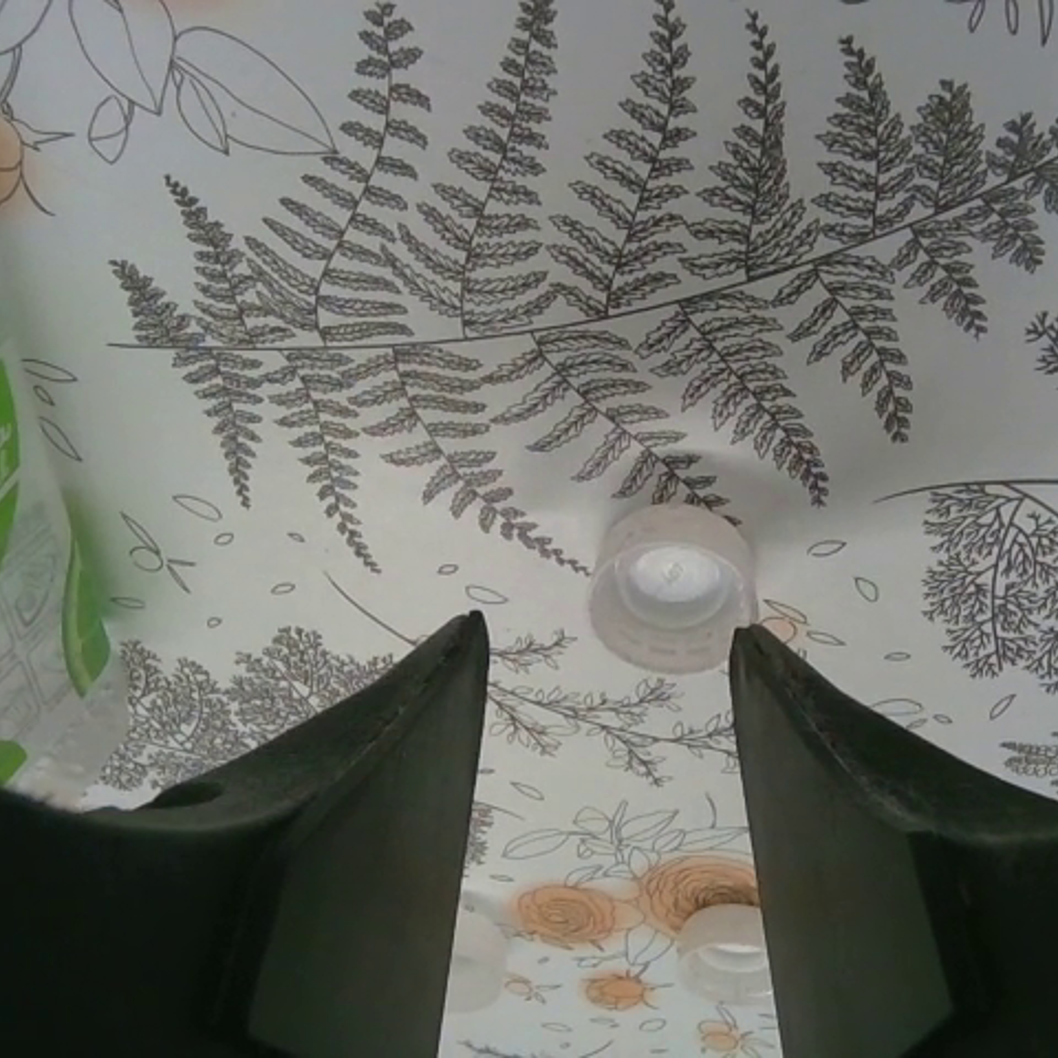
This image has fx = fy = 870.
How wide is the white bottle cap at (673, 578), so I know how far to open the claw? In mm, please. Digits only.
Answer: 29
Can you tell how far the small white round plastic cap at (724, 953) is from the camera? In mm, please. Digits only.
Answer: 226
